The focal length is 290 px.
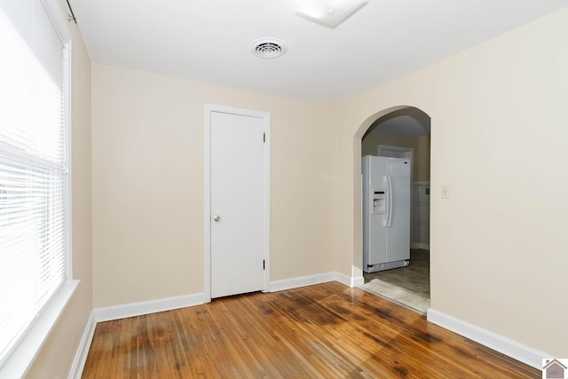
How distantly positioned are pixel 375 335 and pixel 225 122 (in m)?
2.69

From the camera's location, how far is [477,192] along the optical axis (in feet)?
8.10

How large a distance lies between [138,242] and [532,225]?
135 inches

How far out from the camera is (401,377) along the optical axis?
76.9 inches

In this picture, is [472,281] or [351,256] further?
[351,256]

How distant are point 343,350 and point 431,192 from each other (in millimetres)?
1697

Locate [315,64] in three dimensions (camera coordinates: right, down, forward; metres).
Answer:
(0.31, -1.21, 2.80)

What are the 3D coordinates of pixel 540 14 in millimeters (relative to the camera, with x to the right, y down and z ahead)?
(1802, -1226, 2025)

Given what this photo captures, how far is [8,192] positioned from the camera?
3.70 feet

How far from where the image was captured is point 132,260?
293 cm

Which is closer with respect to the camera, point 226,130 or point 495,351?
point 495,351

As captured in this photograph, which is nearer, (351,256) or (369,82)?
(369,82)

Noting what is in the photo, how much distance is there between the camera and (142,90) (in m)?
2.98

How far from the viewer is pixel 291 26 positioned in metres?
2.16

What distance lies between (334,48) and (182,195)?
6.94 feet

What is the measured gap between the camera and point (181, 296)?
3.13m

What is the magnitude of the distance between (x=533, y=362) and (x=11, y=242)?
3186mm

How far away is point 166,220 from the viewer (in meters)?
3.08

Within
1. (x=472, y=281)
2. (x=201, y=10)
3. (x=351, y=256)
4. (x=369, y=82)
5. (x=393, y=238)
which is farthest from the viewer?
(x=393, y=238)

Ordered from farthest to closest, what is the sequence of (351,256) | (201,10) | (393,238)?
1. (393,238)
2. (351,256)
3. (201,10)

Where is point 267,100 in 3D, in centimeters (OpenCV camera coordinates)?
(-21, -113, 366)

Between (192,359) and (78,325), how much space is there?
84 centimetres

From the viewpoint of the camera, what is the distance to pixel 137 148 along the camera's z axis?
296 cm
